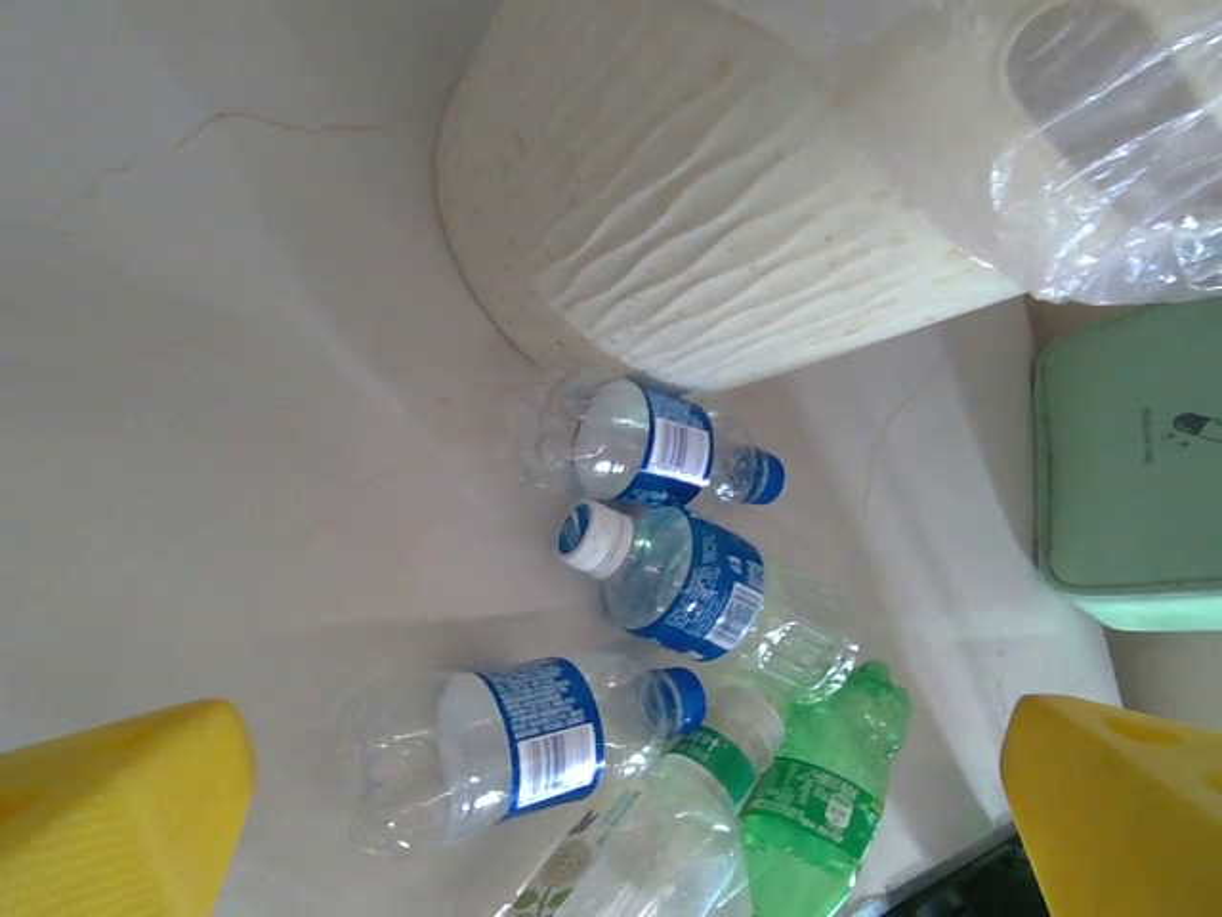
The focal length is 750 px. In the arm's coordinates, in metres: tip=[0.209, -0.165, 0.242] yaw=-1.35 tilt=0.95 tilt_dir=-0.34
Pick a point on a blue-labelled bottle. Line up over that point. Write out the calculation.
Blue-labelled bottle: pixel (690, 587)
Going straight down, the gripper lands at: (249, 717)
Error right in the picture ≈ 0.157 m
Error up in the picture ≈ 0.052 m
Picture right, in the arm's axes = (cos(yaw), sin(yaw)) = (cos(-1.35), sin(-1.35)) = (0.219, -0.976)
Picture up, in the arm's axes = (-sin(yaw), cos(yaw)) = (0.976, 0.219)
Move = error right · picture right + error up · picture up = 0.157 · (0.219, -0.976) + 0.052 · (0.976, 0.219) = (0.085, -0.142) m
Target = tip + move = (0.209, -0.165) + (0.085, -0.142) = (0.294, -0.307) m
Distance to move = √(0.085² + (-0.142)²) = 0.165 m
Lined up already (within 0.02 m)? 0.165 ≥ 0.02, so no
